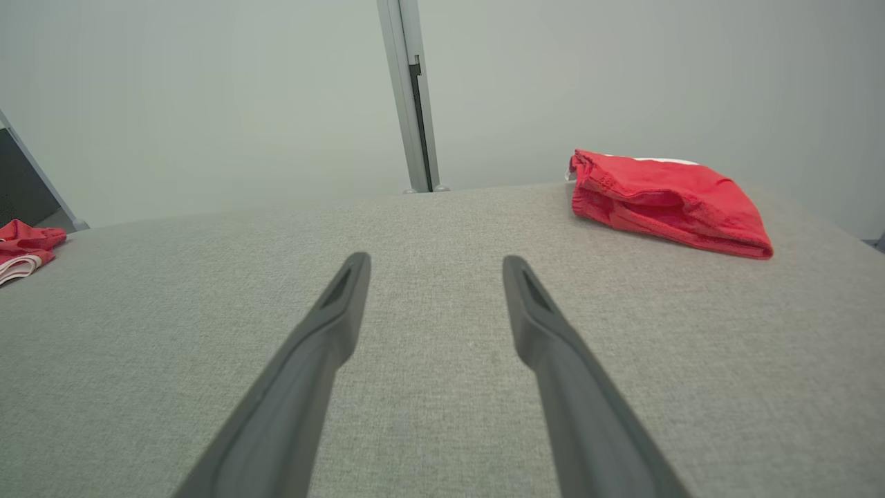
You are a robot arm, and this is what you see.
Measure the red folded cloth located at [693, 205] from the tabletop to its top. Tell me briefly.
Its top is 4.9 cm up.
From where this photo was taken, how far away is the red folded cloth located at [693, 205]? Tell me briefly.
The camera is 25.5 cm from the red folded cloth located at [693, 205].
